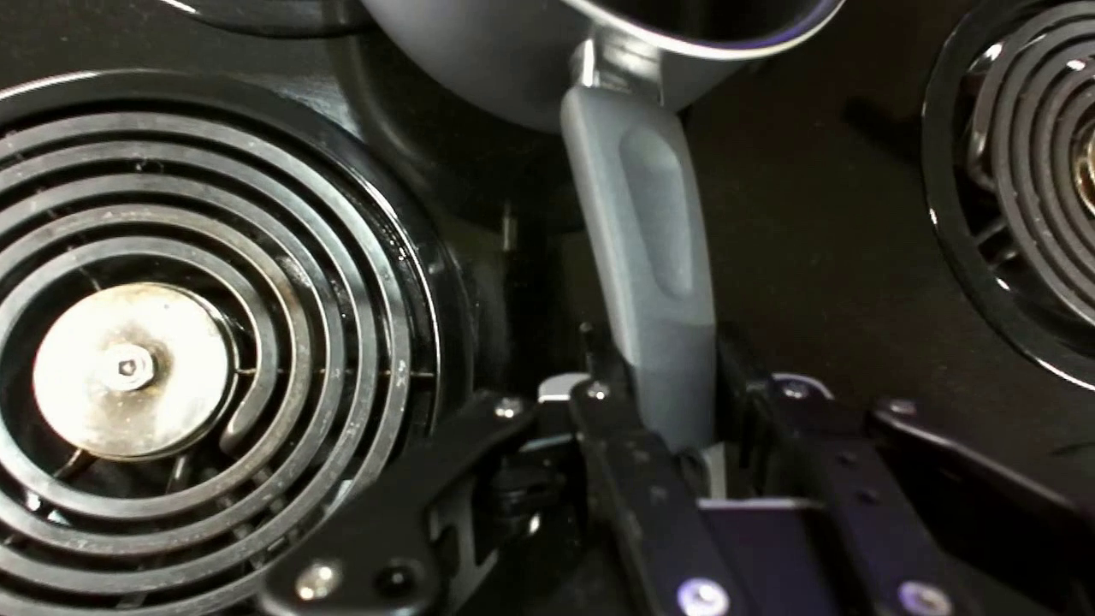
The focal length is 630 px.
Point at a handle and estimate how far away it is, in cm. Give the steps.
Position in the image: (621, 133)
Edge pixels: (612, 90), (701, 445)
Span in the image = √((701 - 612)² + (445 - 90)²) = 366 px
Physical span ≈ 9.6 cm
Depth = focal length · physical span / span in the image = 630 · 9.6 / 366 = 16.5 cm
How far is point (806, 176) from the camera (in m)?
0.30
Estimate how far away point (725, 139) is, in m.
0.30
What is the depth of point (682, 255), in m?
0.17
